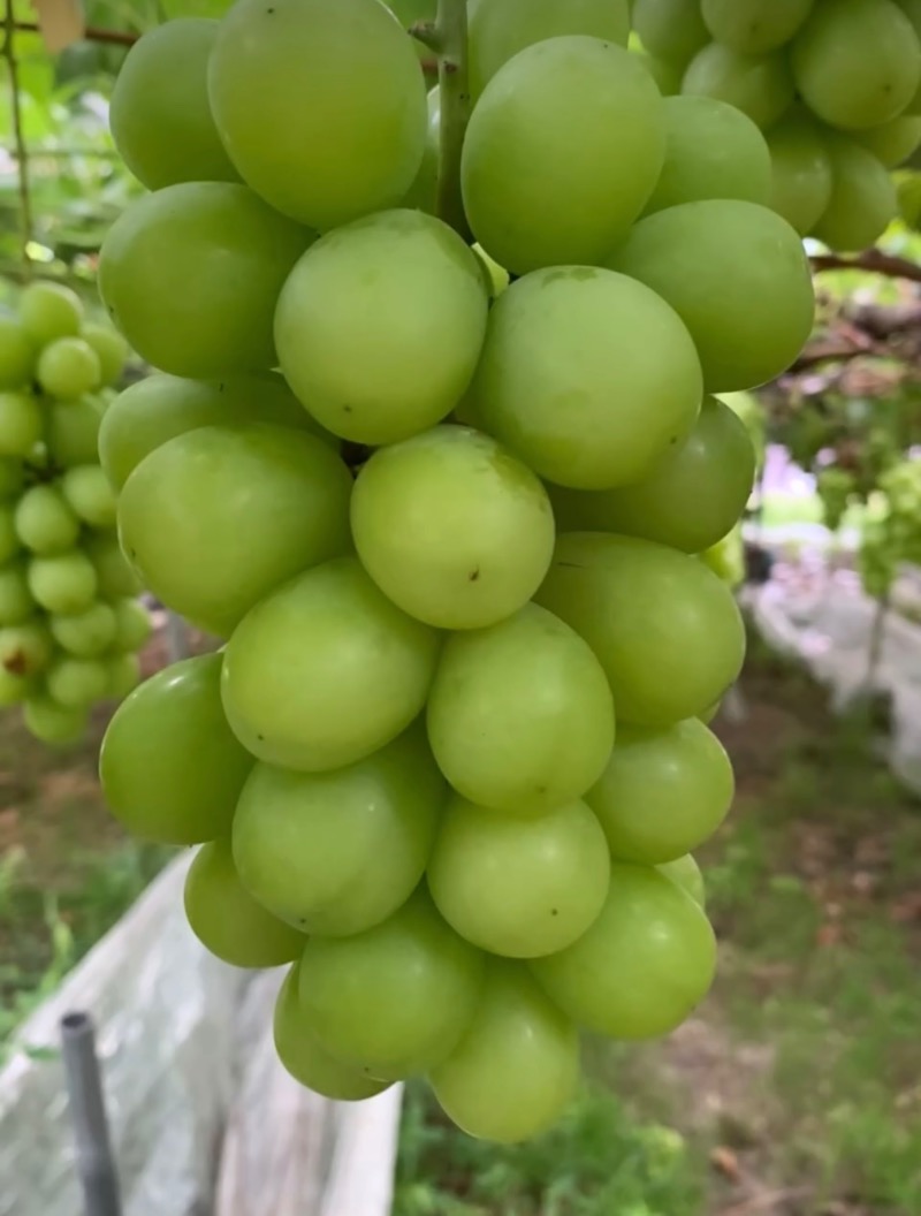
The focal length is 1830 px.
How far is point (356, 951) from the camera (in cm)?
24.0
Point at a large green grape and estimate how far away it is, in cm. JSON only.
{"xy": [561, 153], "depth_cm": 22.2}
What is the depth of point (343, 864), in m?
0.228
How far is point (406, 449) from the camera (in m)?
0.219
